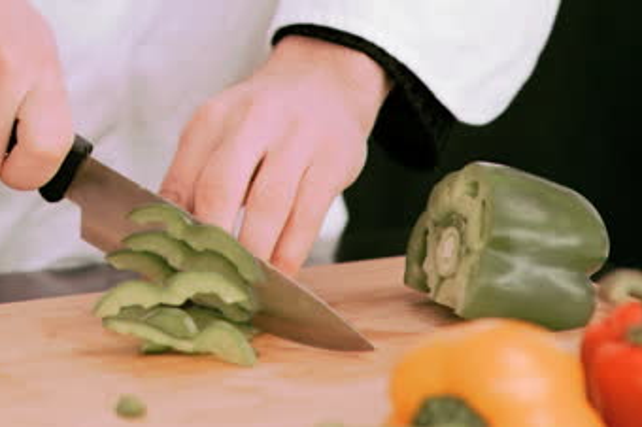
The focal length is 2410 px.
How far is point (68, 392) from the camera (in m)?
1.019
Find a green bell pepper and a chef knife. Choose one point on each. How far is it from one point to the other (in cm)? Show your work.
Green bell pepper: at (508, 248), depth ≈ 114.2 cm
Chef knife: at (116, 225), depth ≈ 114.7 cm
Gap in the image plane ≈ 18.7 cm
Depth gap = 114.7 - 114.2 = 0.5 cm
Total distance = sqrt(gap in the image plane^2 + depth gap^2) = sqrt(18.7^2 + 0.5^2) = 18.7 cm
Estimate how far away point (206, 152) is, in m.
1.167
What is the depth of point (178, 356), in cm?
107.4
